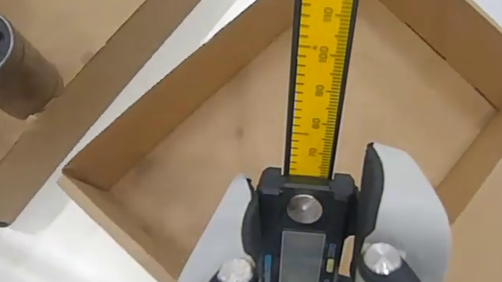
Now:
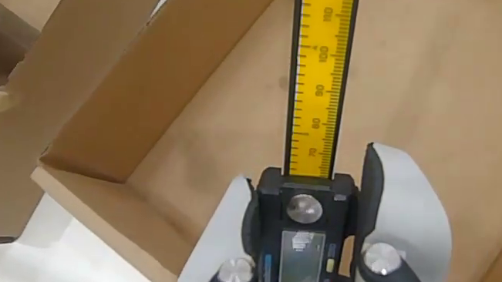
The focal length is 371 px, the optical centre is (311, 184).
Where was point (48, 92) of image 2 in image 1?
[65, 118]
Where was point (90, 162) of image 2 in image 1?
[92, 174]
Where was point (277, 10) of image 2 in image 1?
[240, 79]
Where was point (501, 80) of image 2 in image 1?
hidden
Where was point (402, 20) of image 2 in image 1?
hidden
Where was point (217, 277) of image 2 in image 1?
on the gripper
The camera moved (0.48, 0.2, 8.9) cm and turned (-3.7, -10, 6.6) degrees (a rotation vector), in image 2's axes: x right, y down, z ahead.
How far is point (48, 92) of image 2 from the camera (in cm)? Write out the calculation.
Match in image 1: (65, 118)
Lens distortion: too large to triangulate
Depth ~ 18.4 cm
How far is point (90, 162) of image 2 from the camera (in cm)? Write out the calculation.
Match in image 1: (92, 174)
Lens distortion: too large to triangulate
Depth ~ 17.9 cm
